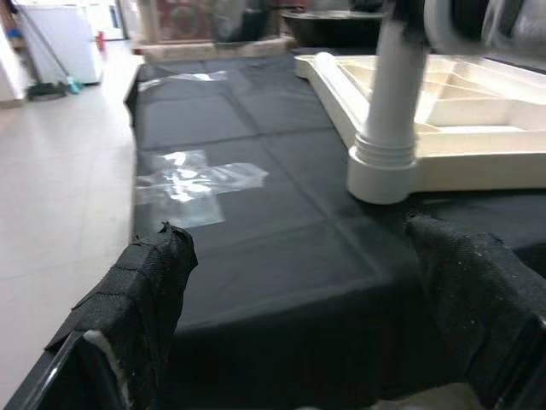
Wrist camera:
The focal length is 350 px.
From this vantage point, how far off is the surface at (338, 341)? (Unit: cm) 20 cm
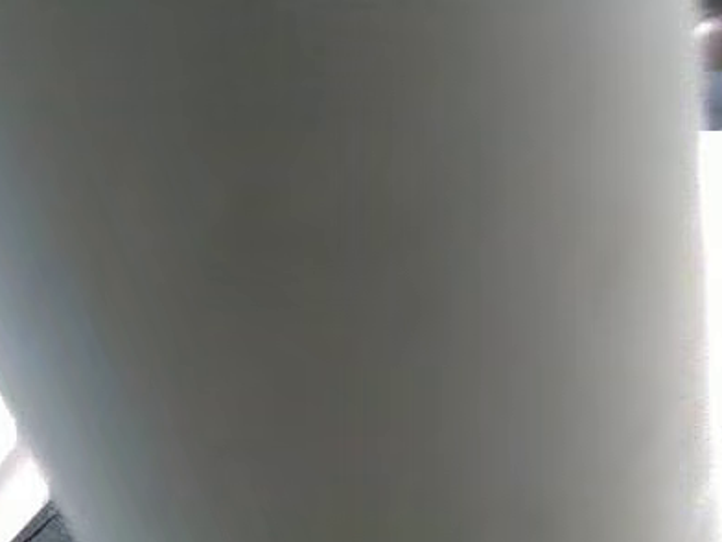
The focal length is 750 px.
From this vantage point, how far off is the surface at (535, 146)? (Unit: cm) 4 cm
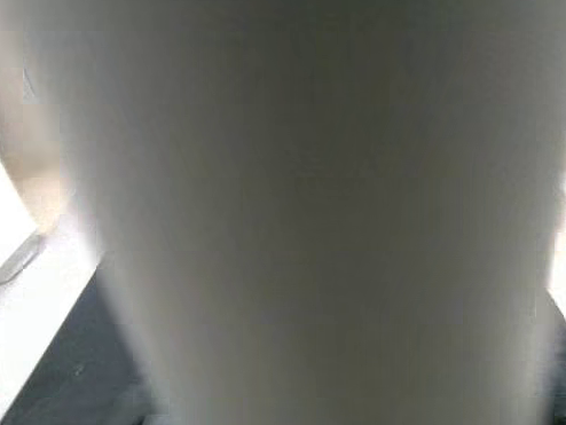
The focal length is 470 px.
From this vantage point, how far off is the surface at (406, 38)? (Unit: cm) 4 cm
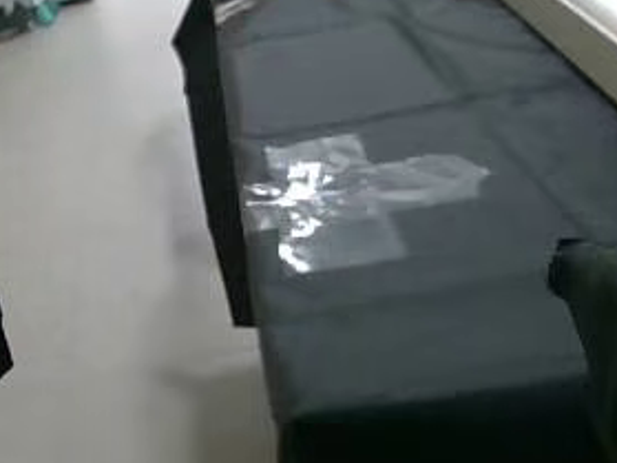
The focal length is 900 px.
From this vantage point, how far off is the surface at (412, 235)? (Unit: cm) 42 cm
